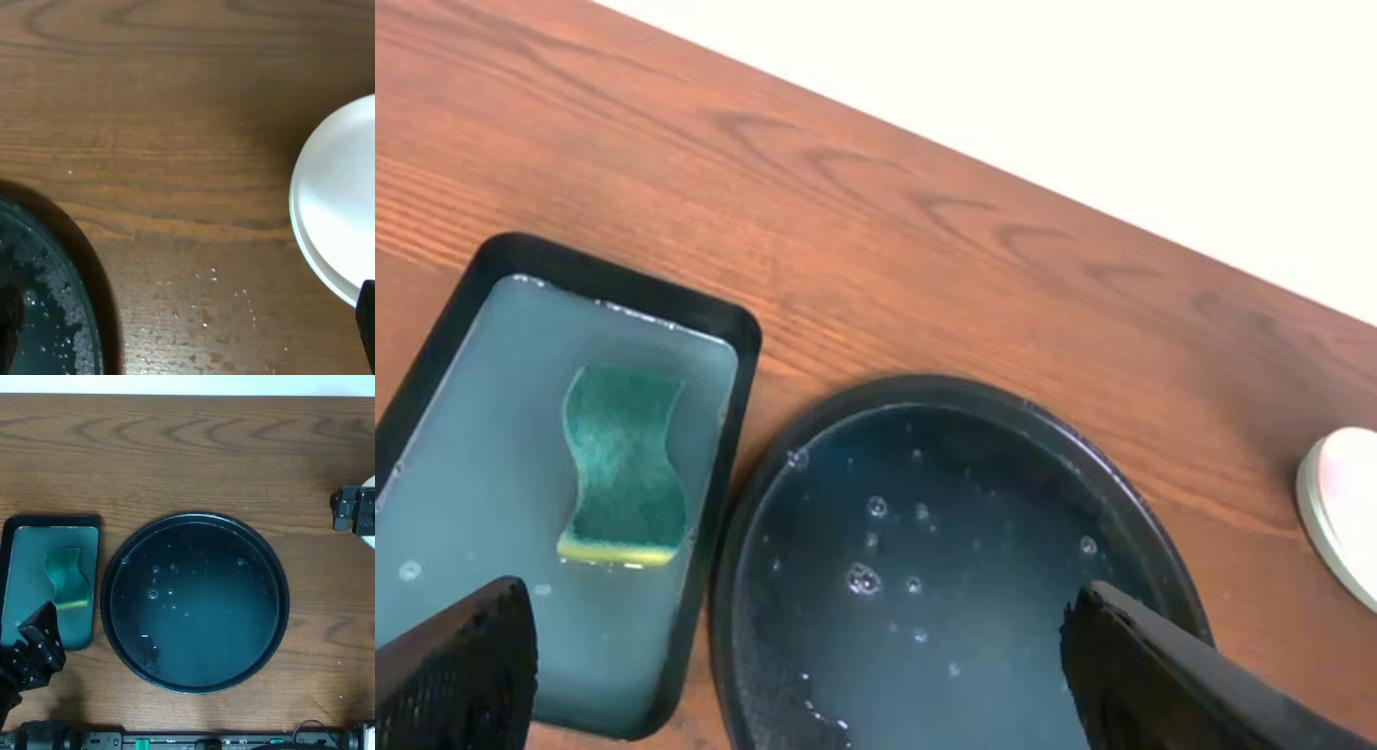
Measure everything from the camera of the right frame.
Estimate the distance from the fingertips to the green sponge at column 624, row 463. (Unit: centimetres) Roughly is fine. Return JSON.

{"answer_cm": 32}

